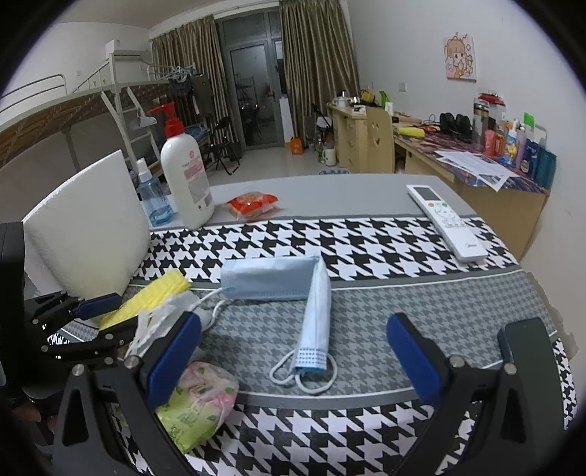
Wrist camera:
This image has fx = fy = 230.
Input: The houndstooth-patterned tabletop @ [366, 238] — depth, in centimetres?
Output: Looks like 27.3 centimetres.
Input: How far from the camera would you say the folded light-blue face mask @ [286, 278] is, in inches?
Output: Close to 7.5 inches.
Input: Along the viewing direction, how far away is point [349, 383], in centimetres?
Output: Around 14.4 centimetres.
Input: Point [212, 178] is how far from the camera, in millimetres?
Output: About 2773 millimetres from the camera.
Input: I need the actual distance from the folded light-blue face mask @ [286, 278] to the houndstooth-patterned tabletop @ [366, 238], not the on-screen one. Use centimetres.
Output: Best guess: 13.5 centimetres.
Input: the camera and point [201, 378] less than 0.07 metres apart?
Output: No.
